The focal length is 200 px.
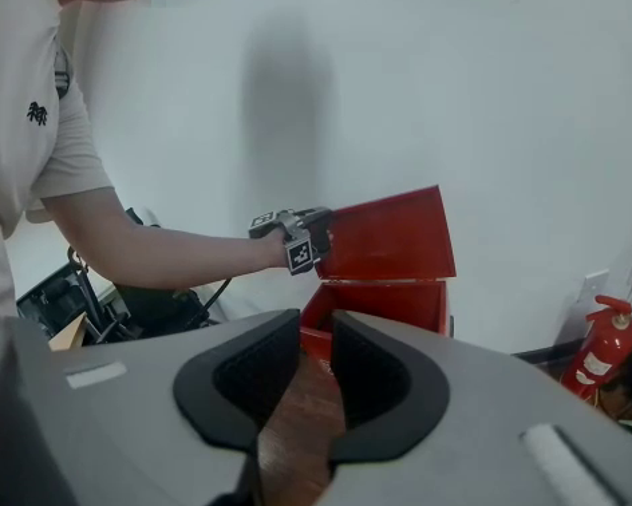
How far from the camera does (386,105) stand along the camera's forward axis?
32.5 cm

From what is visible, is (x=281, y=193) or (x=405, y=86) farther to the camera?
(x=281, y=193)

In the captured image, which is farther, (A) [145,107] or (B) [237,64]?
(A) [145,107]

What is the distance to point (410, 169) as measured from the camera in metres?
0.382

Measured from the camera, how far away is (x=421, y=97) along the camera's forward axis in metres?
0.292

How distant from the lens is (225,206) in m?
0.615

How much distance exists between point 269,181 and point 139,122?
2.226 ft

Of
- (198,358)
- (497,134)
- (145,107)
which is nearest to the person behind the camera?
(198,358)

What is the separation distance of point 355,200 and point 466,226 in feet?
0.892

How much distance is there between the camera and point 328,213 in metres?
0.452

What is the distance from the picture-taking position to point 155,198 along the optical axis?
736 mm

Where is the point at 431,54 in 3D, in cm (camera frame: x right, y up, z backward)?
(21.9, 36.0, -23.5)

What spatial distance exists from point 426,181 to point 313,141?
268mm

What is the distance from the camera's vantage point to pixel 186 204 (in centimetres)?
68.0

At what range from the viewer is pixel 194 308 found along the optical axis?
92.6cm

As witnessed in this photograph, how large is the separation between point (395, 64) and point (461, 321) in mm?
708

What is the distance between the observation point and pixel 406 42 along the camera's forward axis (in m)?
0.237

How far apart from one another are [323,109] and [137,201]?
3.379 ft

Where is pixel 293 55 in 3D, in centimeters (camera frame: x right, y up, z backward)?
(-5.1, 42.8, -31.7)

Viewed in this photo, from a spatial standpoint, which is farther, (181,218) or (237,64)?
(181,218)

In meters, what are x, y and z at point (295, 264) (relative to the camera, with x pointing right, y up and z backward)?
(-0.039, -0.022, -0.381)

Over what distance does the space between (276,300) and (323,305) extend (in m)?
0.271

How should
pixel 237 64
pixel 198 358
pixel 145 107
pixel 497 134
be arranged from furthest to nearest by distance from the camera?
pixel 145 107
pixel 237 64
pixel 497 134
pixel 198 358
